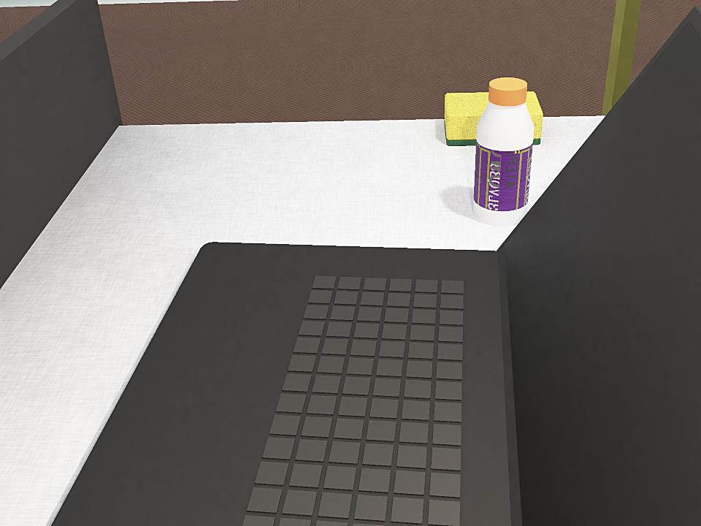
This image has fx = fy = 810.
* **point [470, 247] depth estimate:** 666 mm
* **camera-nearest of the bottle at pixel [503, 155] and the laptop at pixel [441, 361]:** the laptop
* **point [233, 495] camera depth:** 437 mm
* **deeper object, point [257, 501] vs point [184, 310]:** point [184, 310]
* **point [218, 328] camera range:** 565 mm
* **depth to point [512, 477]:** 437 mm
